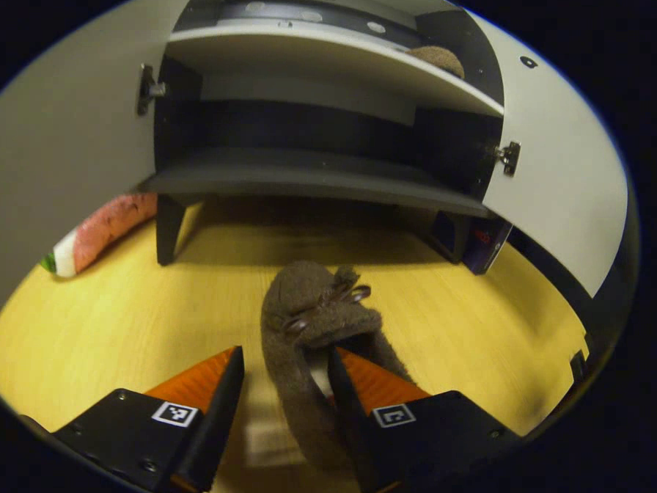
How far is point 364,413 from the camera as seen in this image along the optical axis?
7.6cm

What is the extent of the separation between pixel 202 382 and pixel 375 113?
0.524 meters

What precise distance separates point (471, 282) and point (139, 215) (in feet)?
1.859

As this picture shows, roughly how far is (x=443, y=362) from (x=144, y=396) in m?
0.273

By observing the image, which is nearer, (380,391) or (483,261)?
(380,391)

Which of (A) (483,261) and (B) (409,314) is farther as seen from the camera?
(A) (483,261)

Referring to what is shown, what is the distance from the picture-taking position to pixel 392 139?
0.447 meters

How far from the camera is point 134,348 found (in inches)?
5.72

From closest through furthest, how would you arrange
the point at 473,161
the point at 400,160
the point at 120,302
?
the point at 120,302, the point at 473,161, the point at 400,160

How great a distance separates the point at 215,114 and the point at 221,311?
15.34 inches

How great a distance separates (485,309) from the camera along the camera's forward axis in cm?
30.2

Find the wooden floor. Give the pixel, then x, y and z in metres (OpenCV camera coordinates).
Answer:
(111,327), at (-0.222, 0.098, 0.152)

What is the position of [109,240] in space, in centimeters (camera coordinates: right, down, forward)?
(-31.7, -1.2, 23.2)

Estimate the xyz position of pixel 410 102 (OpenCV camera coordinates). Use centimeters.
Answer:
(18.5, -33.2, 37.8)

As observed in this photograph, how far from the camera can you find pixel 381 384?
10.4cm

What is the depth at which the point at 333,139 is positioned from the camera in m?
0.430

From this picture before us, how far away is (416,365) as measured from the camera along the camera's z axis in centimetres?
20.6

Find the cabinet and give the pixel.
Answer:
[324, 181]

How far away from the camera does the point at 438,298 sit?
304 mm
